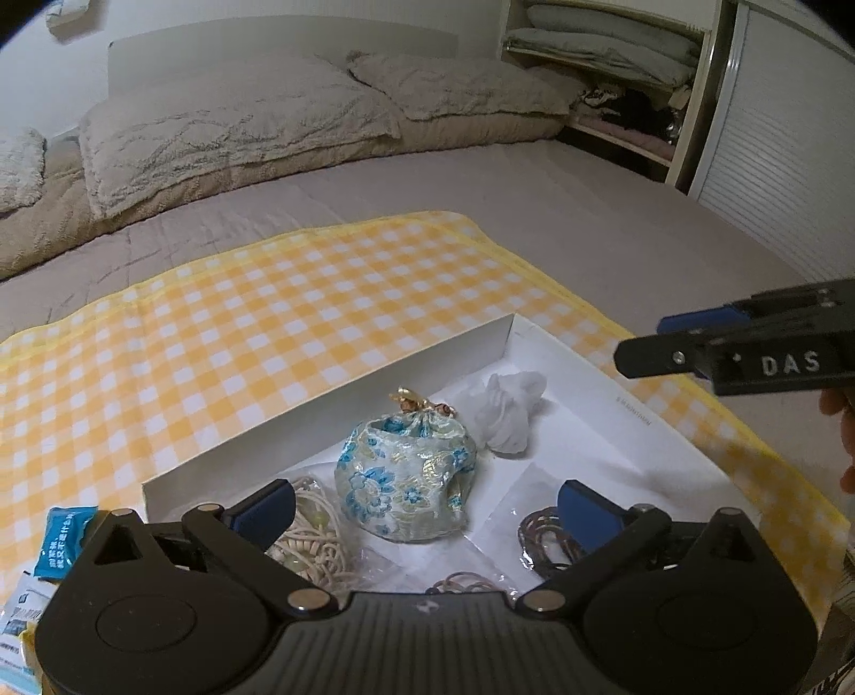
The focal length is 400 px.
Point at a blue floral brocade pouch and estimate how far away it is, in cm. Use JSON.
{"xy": [405, 471], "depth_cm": 22.5}
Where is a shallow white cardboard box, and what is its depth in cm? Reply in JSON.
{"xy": [595, 433], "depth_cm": 31.1}
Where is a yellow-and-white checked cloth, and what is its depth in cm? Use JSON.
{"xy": [111, 394], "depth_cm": 28.0}
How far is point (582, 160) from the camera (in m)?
1.039
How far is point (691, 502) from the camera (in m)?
0.252
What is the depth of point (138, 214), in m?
0.527
